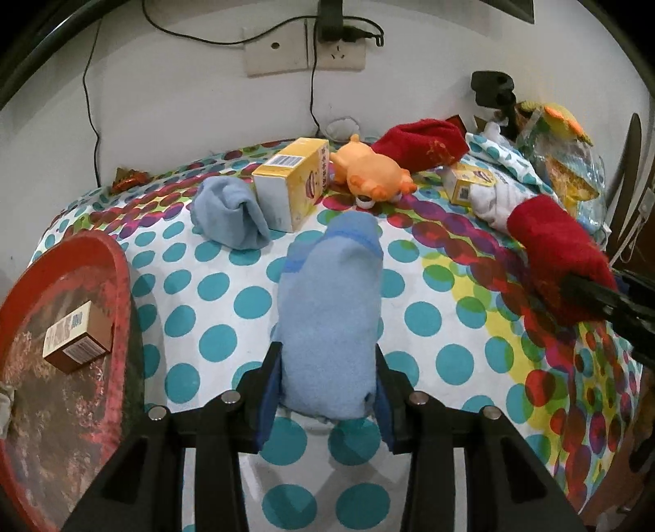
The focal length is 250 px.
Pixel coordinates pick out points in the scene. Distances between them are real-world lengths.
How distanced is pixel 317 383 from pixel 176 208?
0.803 ft

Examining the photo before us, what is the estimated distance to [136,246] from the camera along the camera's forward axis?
0.644 ft

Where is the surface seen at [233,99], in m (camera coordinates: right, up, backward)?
(-0.127, 0.259, -0.269)

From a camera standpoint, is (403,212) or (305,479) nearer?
(305,479)

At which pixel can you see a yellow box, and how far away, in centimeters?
[292, 179], 16.7 centimeters

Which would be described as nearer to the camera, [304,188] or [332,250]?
[332,250]

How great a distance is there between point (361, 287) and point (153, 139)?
38.8 centimetres

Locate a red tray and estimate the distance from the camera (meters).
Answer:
(122,261), 0.129 meters

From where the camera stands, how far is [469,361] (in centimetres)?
12.2

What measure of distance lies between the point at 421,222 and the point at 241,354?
0.176 metres

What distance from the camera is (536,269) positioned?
13.1 centimetres

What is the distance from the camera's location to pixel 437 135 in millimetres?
202

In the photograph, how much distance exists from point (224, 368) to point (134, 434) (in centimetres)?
7.7

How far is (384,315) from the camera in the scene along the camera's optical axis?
146 millimetres

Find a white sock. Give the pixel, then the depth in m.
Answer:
(498, 202), 0.178 m

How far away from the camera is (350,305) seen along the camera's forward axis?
9.9cm

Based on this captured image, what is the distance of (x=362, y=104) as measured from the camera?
0.316m

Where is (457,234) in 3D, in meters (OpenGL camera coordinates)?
(0.116, 0.042, -0.193)

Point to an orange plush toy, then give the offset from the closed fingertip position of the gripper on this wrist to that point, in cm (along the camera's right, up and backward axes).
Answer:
(373, 174), offset (4.0, 12.1, -5.6)

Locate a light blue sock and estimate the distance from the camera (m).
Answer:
(329, 311), 0.098 m

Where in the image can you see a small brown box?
[77,342]

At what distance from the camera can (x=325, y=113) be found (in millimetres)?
320
